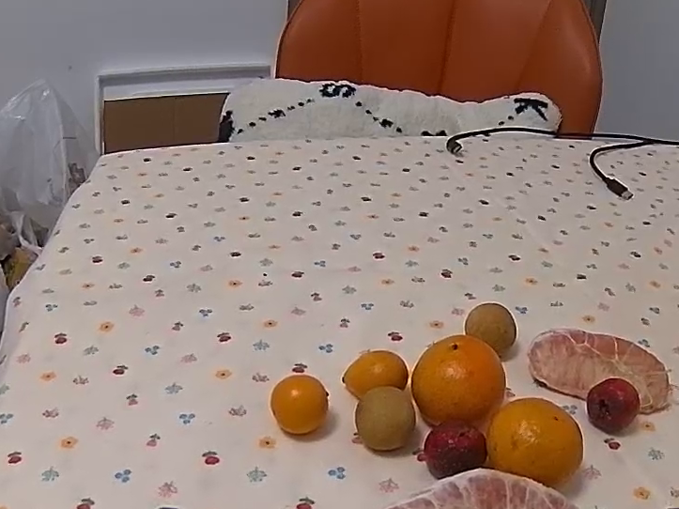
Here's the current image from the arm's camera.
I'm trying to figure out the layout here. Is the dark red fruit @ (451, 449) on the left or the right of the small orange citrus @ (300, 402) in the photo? right
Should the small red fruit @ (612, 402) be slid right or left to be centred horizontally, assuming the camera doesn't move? left
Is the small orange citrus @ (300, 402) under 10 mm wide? nope
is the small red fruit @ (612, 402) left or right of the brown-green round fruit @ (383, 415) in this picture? right
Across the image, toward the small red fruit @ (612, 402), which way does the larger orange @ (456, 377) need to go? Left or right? right
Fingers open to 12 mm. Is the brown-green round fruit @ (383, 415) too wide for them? yep
